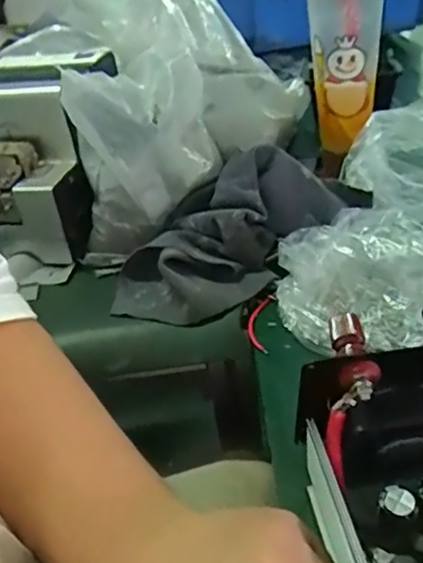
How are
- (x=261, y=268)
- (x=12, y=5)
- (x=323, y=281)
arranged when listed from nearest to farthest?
(x=323, y=281) < (x=261, y=268) < (x=12, y=5)

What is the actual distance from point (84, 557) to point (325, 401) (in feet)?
0.426

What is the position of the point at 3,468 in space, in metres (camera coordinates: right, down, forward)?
(-0.099, 0.089, 0.284)

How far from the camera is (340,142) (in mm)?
728

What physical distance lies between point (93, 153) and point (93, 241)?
0.079m

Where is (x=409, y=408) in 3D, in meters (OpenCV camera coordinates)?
(0.092, 0.059, 0.279)

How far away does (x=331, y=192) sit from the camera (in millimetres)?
556

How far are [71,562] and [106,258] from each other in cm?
31.5

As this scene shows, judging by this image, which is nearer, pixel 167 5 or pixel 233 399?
pixel 233 399

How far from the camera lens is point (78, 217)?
55.8cm

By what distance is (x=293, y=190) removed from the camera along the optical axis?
52.9cm

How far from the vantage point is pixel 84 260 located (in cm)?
54.7

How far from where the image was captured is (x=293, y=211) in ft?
1.727

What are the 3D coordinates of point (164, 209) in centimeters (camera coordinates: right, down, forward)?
(-4.1, -6.3, 53.7)

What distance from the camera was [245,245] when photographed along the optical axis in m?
0.500

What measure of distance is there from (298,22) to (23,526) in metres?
1.039

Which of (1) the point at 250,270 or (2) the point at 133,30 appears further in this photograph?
(2) the point at 133,30

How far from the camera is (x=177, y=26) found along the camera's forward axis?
0.675 metres

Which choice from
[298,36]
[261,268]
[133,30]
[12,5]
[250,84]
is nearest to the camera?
[261,268]

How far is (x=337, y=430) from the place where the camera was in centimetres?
28.2

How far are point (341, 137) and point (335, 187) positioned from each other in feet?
0.622

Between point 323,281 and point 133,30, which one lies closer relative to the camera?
point 323,281

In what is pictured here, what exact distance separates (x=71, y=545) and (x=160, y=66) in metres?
0.422
